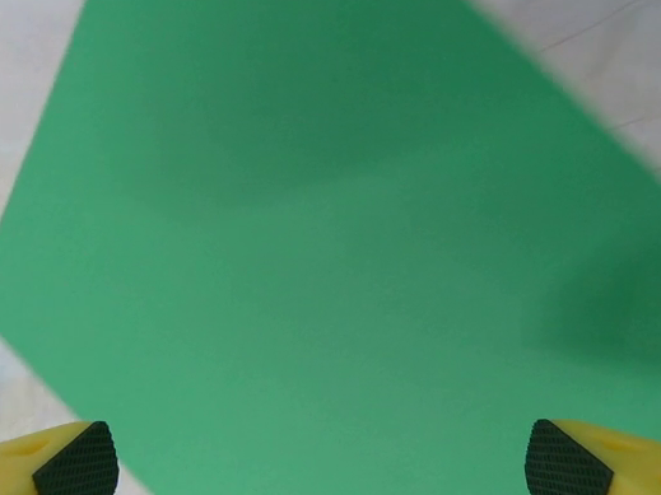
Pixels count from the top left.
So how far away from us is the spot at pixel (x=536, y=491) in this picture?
The camera is 90 millimeters from the spot at pixel (x=536, y=491).
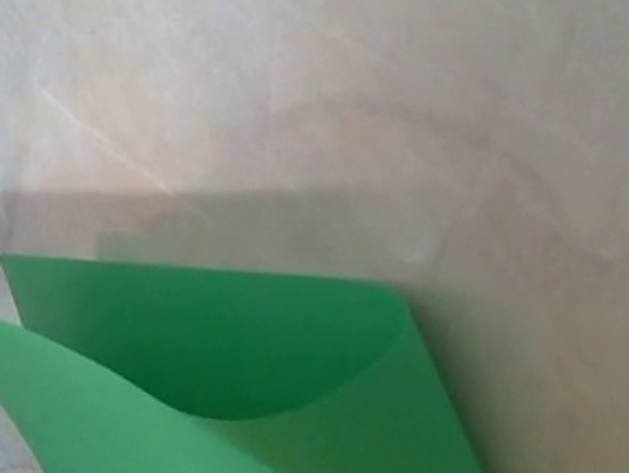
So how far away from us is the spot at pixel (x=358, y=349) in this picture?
The camera is 84 millimeters from the spot at pixel (x=358, y=349).
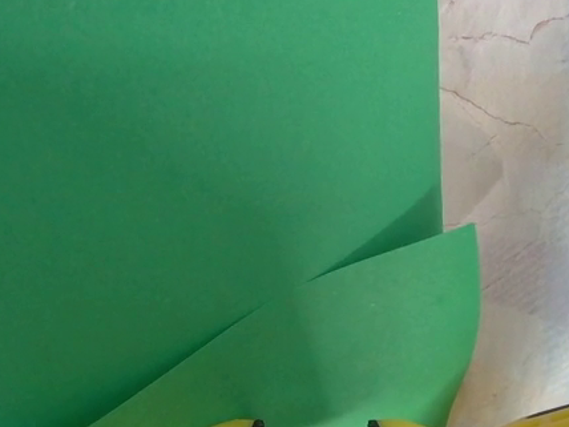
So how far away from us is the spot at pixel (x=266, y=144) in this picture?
The camera is 87 millimeters from the spot at pixel (x=266, y=144).
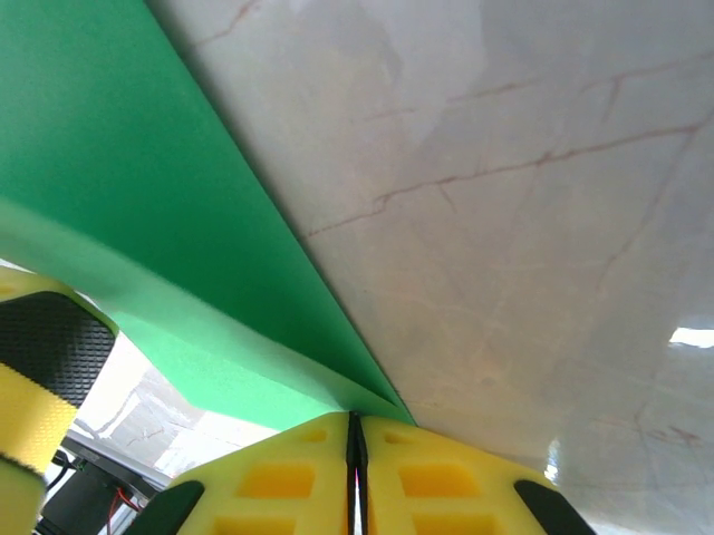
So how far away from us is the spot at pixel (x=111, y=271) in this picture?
The camera is 75 millimeters from the spot at pixel (x=111, y=271).
